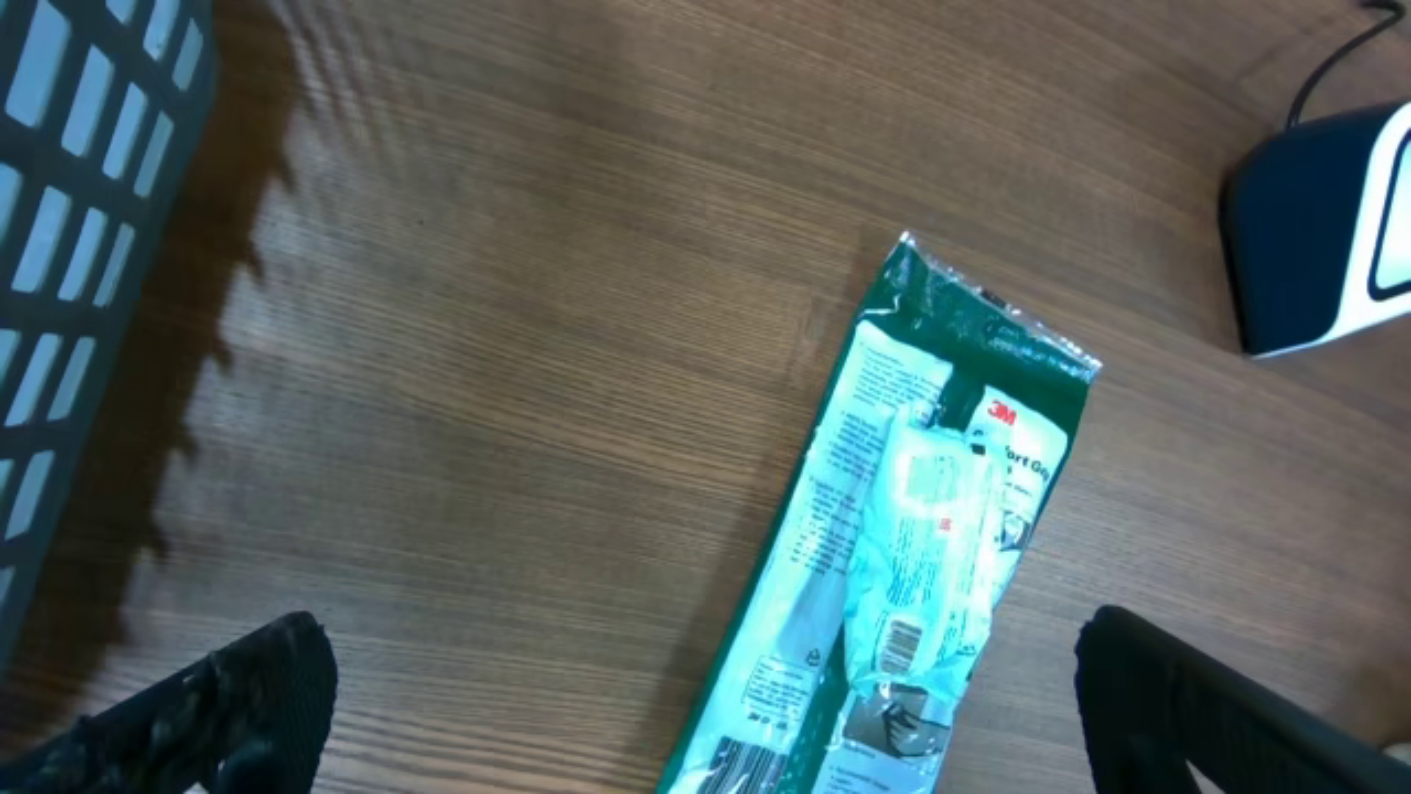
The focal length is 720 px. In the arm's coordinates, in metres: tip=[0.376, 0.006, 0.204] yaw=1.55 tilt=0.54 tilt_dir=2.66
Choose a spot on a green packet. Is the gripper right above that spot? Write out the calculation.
Green packet: pixel (909, 550)
Where the gripper would land: (572, 487)
Error right in the image: about 0.138 m
Error up in the image: about -0.025 m
Image right, in the arm's axes = (cos(yaw), sin(yaw)) = (cos(1.55), sin(1.55)) = (0.021, 1.000)
Image up, in the arm's axes = (-sin(yaw), cos(yaw)) = (-1.000, 0.021)
Move = error right * image right + error up * image up = 0.138 * (0.021, 1.000) + (-0.025) * (-1.000, 0.021) = (0.028, 0.137) m
Goal = tip + move = (0.376, 0.006) + (0.028, 0.137) = (0.404, 0.143) m
Length of the move = sqrt(0.028^2 + 0.137^2) = 0.140 m
Lined up (within 0.02 m)? 0.140 >= 0.02, so no
